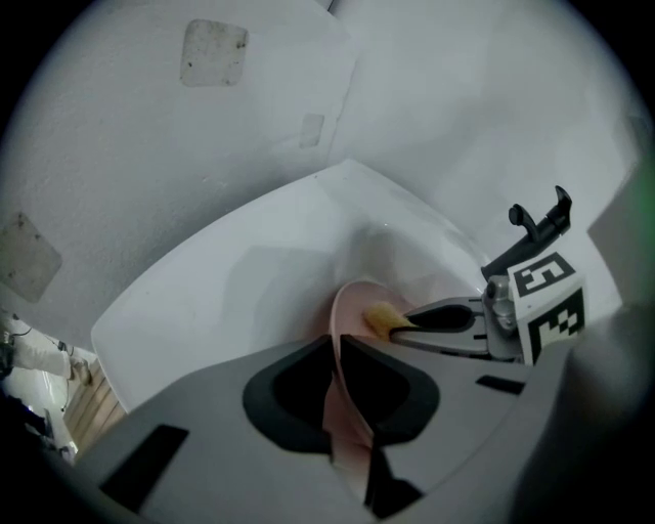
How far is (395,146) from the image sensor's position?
0.236m

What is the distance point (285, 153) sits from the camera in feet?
0.656

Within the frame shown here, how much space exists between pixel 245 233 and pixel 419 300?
0.280m

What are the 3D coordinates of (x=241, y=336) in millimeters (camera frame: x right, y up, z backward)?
(-56, -47, -83)

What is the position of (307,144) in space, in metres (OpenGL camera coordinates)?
(-0.039, 0.199, -0.227)

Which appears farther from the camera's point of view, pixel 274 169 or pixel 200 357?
pixel 274 169

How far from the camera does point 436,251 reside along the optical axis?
0.680 ft

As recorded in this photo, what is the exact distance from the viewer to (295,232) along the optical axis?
0.452 ft

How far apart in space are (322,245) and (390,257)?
0.441 feet

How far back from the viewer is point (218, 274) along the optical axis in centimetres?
9.3

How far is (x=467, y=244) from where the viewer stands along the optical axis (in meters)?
0.245

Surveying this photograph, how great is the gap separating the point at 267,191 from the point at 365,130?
21.9 cm

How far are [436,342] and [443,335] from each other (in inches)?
0.49

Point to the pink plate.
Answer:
(354,305)

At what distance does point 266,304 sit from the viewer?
9.9 cm

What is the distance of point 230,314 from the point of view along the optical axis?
3.40 inches

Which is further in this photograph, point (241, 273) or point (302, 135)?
point (302, 135)

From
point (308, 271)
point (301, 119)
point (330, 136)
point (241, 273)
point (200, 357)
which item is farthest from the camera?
point (330, 136)
